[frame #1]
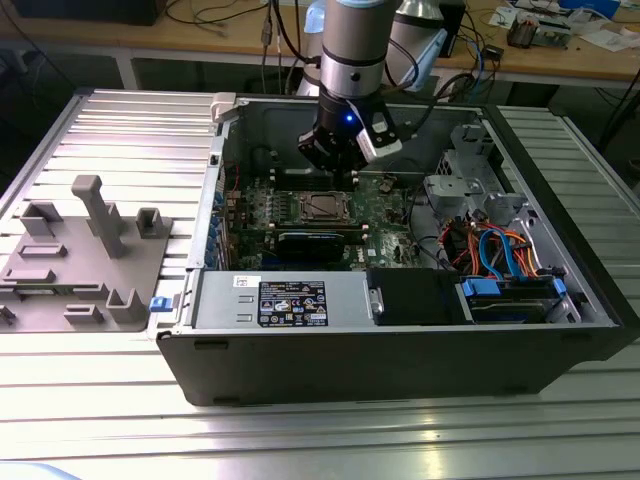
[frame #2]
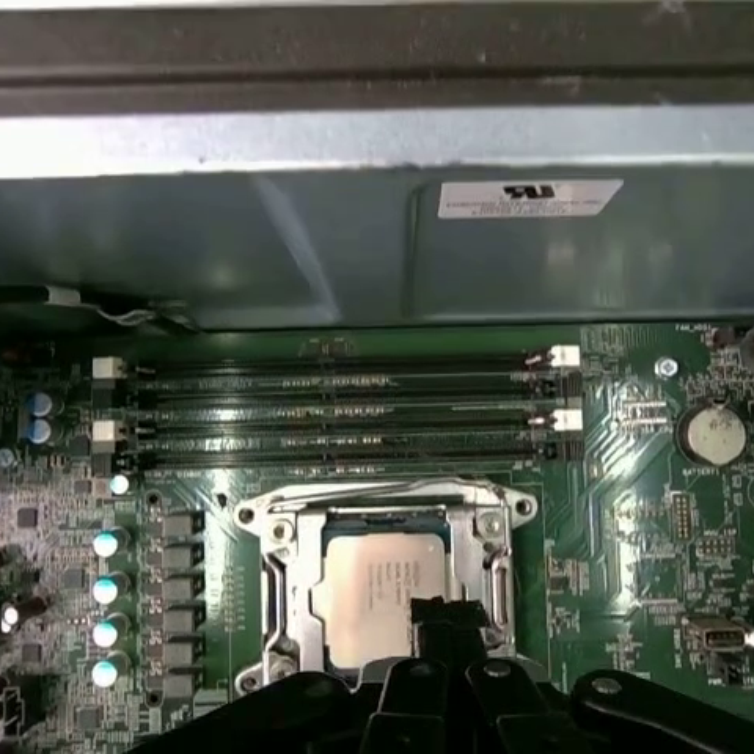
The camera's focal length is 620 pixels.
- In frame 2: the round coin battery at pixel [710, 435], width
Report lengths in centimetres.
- 2.3 cm
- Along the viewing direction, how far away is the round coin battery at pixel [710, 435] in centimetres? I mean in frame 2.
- 20.9 cm
